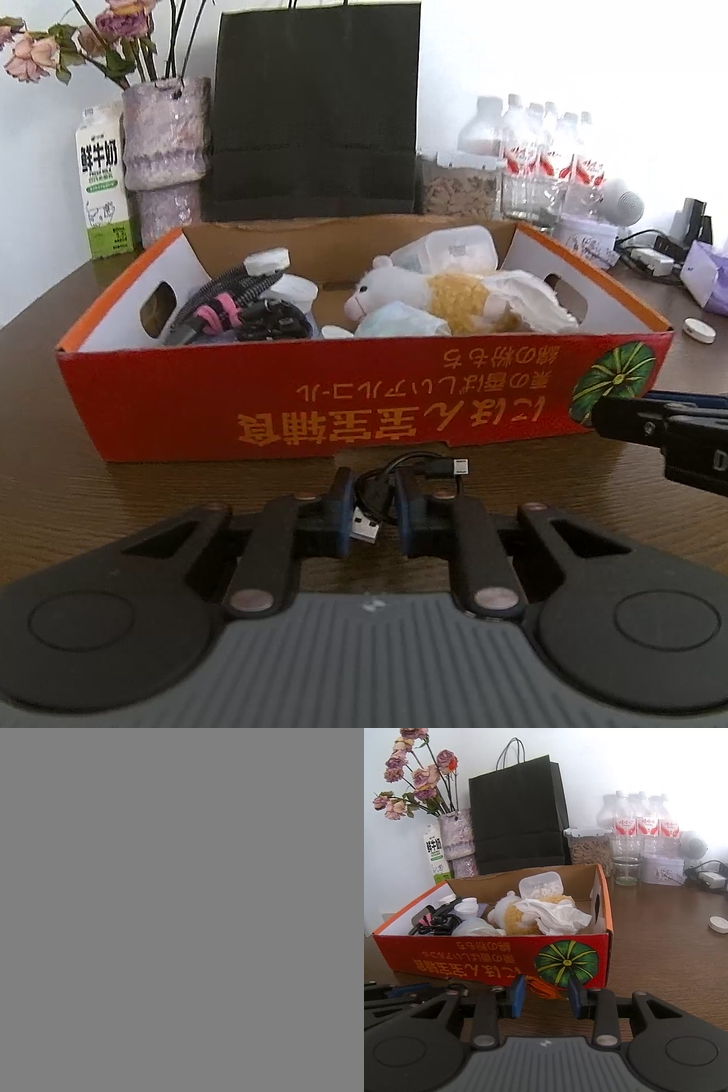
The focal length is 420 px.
Question: depth of the milk carton at (102, 186)
(in centimetres) Digits only.
Answer: 47.6

Question: Depth to the green pumpkin at (620, 375), please. (in centimetres) Digits only.
Answer: 20.0

Question: The point at (469, 267) is how far from the camera? (in centimetres) Digits only.
Answer: 30.2

Question: is the point at (364, 560) further away than 10 cm from cam
Answer: yes

Question: Which is further off, the point at (725, 269) or the point at (176, 452)?
Answer: point at (725, 269)

Question: Check whether the distance from the camera to the point at (376, 301) exceeds 49 cm.
Answer: no

Question: Work out how far the milk carton at (102, 186) is from the green pumpkin at (620, 375). (in centimetres) Digits only.
Answer: 64.3

